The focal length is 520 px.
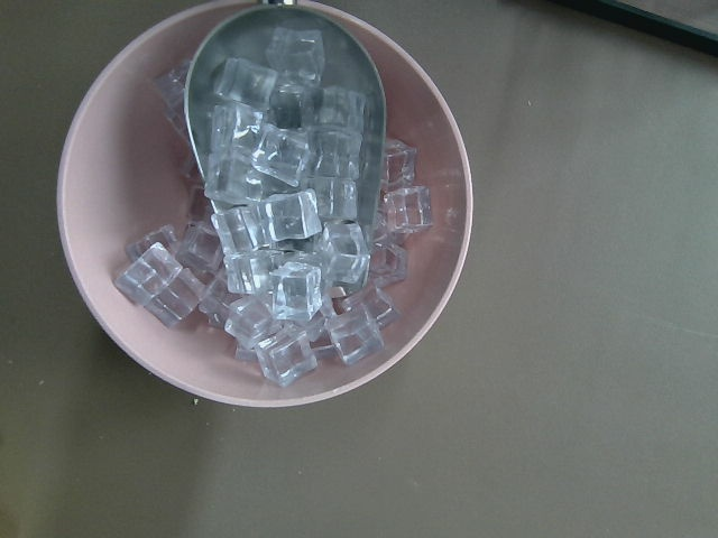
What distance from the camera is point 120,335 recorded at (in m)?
0.25

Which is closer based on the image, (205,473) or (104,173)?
(104,173)

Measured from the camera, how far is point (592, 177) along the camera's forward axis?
1.214 ft

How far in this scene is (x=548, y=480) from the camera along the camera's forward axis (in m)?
0.37

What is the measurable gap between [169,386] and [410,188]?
20.4cm

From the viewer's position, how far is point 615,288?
372 mm

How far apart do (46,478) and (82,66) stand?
0.885ft

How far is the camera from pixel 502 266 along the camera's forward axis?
36.5 cm

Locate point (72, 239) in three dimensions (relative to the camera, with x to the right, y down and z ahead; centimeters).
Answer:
(-13.8, -1.3, 24.8)

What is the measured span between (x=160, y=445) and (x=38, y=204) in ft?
0.58

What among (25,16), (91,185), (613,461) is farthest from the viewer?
(613,461)

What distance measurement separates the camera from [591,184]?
1.214 feet

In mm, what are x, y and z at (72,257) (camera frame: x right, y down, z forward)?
(-136, -5, 245)

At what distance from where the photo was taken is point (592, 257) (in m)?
0.37

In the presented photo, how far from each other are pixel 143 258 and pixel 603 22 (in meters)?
0.35

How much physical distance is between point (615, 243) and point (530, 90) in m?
0.12

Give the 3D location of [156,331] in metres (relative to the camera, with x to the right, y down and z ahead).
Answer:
(-0.109, 0.034, 0.278)

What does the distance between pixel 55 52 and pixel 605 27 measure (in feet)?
1.23

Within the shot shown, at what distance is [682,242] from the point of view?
0.38 meters

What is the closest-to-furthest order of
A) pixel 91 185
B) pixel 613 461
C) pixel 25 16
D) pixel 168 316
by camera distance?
pixel 91 185 → pixel 168 316 → pixel 25 16 → pixel 613 461

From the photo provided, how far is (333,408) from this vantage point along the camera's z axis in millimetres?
355

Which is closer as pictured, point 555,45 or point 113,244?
point 113,244

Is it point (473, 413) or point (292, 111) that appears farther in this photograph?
point (473, 413)
